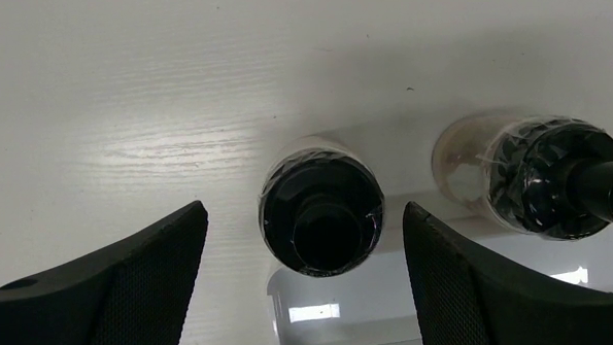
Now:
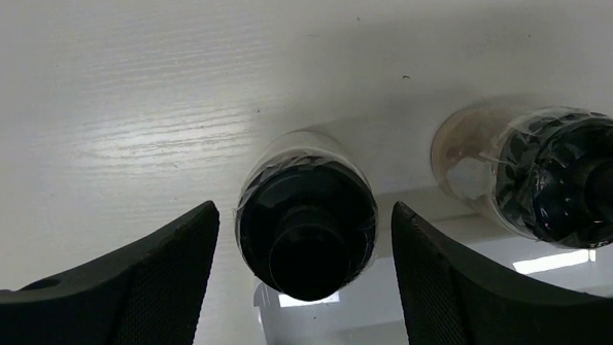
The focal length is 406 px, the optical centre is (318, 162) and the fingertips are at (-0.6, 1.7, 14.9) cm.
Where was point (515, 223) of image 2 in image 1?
[507, 218]
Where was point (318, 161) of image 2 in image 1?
[334, 155]
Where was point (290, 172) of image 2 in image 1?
[308, 165]
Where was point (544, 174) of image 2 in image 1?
[531, 171]
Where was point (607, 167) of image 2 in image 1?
[585, 165]
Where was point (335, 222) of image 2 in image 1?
[348, 206]
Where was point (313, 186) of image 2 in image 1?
[327, 178]
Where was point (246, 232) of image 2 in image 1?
[269, 217]
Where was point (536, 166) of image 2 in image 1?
[524, 164]
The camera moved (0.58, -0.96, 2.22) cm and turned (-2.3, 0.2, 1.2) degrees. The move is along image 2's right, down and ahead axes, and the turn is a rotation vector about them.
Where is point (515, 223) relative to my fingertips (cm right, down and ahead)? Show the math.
Same point in image 1: (507, 218)
Lens distortion: small
With the camera's turn undone = (507, 218) rotated by (2.3, -0.2, -1.2) degrees = (505, 197)
Shift in y = 197 - 223 = -26 px
Pixels from centre = 197 - 162 = 35 px
Depth = (focal length * move down - pixels from centre * move ahead) / shift = (406 * (-0.96) - 35 * 2.22) / (-26) = (-389.76 - 77.7) / (-26) = -467.46 / (-26) = 18.0 cm
Right of the camera = (x - centre x) * depth / focal length = (515 - 318) * 18.0 / 406 = 8.7 cm
Down from the camera = (y - centre y) * depth / focal length = (223 - 162) * 18.0 / 406 = 2.7 cm
Offset = (right, down, depth) - fingertips = (8.7, 2.7, 18.0) - (-0.6, 1.7, 14.9) = (9.3, 1.0, 3.1) cm
Between the fingers? no
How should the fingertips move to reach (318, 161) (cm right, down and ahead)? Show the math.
Same point in image 1: (334, 155)
Lens distortion: small
With the camera's turn undone = (334, 155) rotated by (2.3, -0.2, -1.2) degrees = (332, 138)
Shift in y = 138 - 161 = -23 px
Pixels from centre = 138 - 162 = -24 px
Depth = (focal length * move down - pixels from centre * move ahead) / shift = (406 * (-0.96) - (-24) * 2.22) / (-23) = (-389.76 - (-53.28)) / (-23) = -336.48 / (-23) = 14.6 cm
Right of the camera = (x - centre x) * depth / focal length = (318 - 318) * 14.6 / 406 = 0.0 cm
Down from the camera = (y - centre y) * depth / focal length = (161 - 162) * 14.6 / 406 = 0.0 cm
Offset = (right, down, depth) - fingertips = (0.0, 0.0, 14.6) - (-0.6, 1.7, 14.9) = (0.6, -1.7, -0.3) cm
Between the fingers? maybe
